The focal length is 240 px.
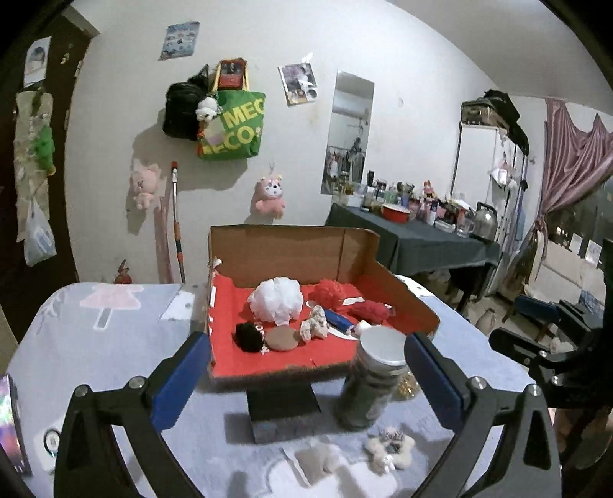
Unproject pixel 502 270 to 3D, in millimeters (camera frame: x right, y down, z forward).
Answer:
(2223, 52, 1999)

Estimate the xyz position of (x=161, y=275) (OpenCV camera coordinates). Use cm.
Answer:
(-95.6, 6.0, 132.9)

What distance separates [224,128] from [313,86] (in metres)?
0.648

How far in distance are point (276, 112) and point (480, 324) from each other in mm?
1961

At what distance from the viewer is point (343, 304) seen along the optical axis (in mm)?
491

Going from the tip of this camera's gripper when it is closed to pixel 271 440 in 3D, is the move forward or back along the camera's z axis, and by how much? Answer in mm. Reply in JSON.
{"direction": "forward", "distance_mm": 70}

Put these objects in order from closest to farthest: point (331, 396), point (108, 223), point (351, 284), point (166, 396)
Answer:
1. point (166, 396)
2. point (331, 396)
3. point (351, 284)
4. point (108, 223)

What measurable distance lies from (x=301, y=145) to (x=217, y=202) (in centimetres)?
60.9

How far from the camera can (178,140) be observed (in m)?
1.037

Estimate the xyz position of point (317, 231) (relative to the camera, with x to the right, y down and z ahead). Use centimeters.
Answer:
(2.1, -7.3, 49.4)

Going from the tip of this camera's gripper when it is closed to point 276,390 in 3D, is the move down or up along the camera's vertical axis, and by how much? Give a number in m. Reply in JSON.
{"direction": "down", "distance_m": 0.091}

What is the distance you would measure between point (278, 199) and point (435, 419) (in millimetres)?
1294

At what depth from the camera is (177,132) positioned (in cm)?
92.6

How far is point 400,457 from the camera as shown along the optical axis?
0.183 meters

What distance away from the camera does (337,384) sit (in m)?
0.297

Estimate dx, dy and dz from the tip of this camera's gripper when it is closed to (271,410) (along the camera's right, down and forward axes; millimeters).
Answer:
(-33, 101, 59)

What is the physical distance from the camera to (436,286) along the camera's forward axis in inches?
57.73

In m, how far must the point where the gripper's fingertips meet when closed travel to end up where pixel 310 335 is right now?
0.239

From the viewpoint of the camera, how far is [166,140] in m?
1.009

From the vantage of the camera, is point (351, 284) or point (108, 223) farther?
point (108, 223)

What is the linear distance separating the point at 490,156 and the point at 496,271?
128.3cm

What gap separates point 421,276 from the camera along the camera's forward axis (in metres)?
1.426

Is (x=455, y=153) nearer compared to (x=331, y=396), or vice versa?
(x=331, y=396)

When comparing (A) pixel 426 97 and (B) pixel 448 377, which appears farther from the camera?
(A) pixel 426 97

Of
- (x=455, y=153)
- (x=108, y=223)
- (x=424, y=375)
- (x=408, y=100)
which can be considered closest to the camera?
(x=424, y=375)

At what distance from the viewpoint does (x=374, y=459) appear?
7.32 inches

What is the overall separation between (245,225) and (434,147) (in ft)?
6.241
